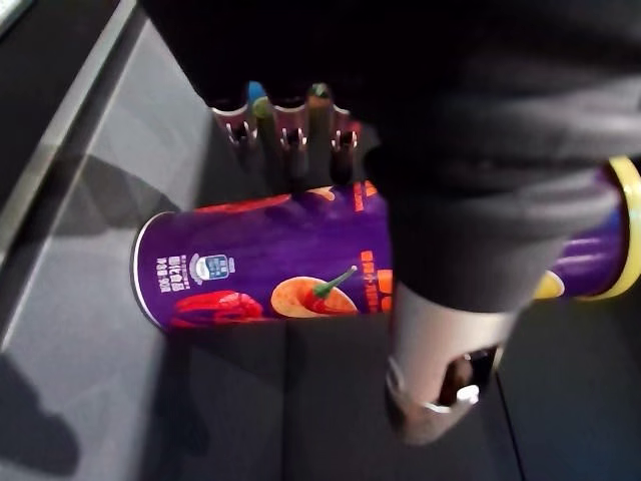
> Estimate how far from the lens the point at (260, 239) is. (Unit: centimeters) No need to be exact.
13 cm, roughly.
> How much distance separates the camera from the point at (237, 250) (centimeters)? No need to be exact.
13 cm from the camera.
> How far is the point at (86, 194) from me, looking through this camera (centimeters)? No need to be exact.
Looks like 14 cm.
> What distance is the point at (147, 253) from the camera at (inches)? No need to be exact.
Around 6 in.
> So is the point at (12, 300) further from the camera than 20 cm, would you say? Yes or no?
No.
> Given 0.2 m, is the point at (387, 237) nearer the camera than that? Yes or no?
Yes.
